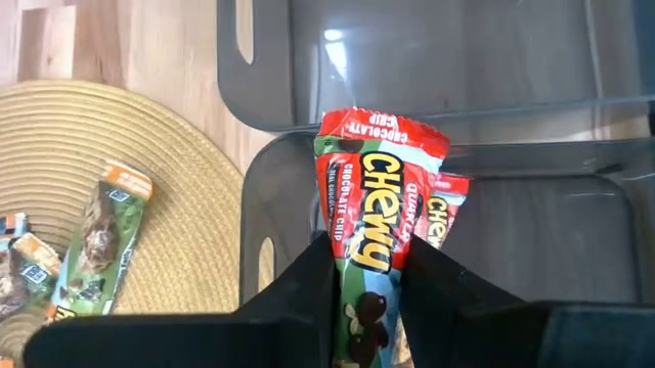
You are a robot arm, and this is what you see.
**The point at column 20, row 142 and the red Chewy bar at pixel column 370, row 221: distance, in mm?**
275 millimeters.

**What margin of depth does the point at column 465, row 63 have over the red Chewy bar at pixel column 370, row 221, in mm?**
116 millimeters.

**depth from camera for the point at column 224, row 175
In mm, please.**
213 millimeters.

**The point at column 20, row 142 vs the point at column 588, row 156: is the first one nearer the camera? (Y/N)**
N.

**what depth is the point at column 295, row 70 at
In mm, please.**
217 millimeters.

